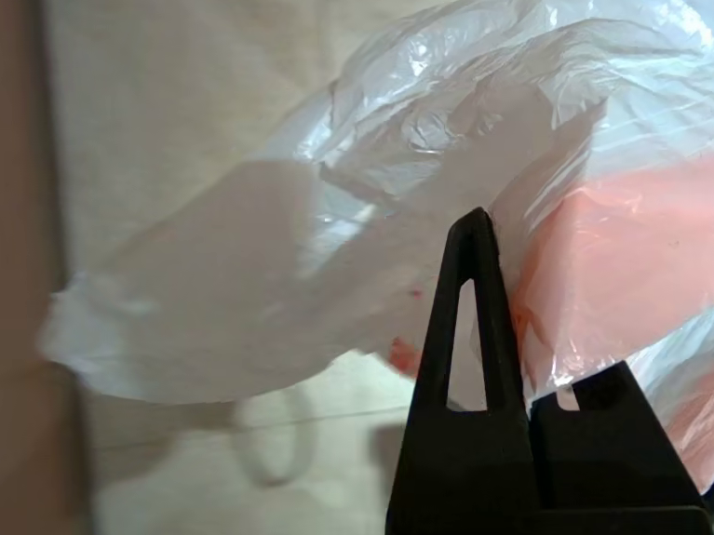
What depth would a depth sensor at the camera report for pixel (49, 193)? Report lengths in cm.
69.9 cm
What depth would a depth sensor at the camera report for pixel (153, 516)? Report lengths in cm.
73.8 cm
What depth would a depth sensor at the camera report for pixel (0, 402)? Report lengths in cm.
57.6 cm
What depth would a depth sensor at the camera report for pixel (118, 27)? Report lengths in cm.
71.4 cm
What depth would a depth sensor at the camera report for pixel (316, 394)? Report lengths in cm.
74.1 cm
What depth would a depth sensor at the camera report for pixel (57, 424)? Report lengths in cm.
66.7 cm
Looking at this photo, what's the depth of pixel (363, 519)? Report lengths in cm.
74.6 cm
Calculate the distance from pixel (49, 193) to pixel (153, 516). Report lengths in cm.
37.9 cm
